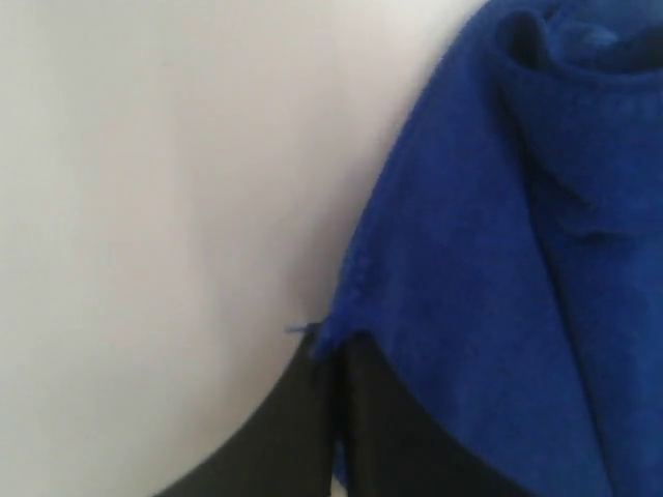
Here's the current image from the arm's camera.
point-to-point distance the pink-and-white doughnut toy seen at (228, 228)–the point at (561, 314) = not in the image
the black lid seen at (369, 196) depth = can't see any black lid
blue towel in frame = true
